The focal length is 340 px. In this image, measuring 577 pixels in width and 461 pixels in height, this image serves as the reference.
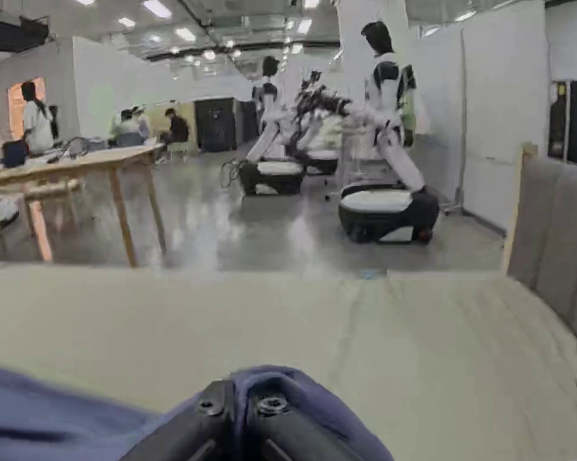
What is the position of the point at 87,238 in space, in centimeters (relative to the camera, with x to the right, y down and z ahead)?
(-176.6, 5.8, 266.3)

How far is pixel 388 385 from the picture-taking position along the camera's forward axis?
52.5 cm

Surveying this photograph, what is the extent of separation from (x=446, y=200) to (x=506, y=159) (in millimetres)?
970

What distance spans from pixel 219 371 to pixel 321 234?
6.878 feet

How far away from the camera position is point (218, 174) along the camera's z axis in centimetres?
542.0

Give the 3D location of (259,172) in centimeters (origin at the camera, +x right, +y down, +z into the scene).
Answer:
(-30.4, -61.3, 359.6)

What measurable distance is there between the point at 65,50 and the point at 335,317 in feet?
24.597

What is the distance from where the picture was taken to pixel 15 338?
593mm

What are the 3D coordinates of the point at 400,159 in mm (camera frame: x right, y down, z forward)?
(787, -492, 2296)

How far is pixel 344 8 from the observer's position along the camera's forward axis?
4959 millimetres

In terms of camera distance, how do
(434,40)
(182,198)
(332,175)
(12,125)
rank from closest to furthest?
(434,40) → (182,198) → (332,175) → (12,125)

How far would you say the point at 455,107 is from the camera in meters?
2.891

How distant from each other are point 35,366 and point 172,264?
5.448 feet

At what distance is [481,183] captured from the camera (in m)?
2.675

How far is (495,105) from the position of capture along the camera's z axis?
91.72 inches

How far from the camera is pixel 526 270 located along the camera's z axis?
784 mm

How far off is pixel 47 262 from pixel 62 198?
0.762 meters

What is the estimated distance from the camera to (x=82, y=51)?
5.665m

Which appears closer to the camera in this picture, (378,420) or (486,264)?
(378,420)

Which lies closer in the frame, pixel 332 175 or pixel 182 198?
pixel 182 198

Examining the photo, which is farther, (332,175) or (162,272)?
(332,175)

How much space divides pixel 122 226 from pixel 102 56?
6889 millimetres

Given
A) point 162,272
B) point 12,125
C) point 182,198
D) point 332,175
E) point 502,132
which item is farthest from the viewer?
point 12,125
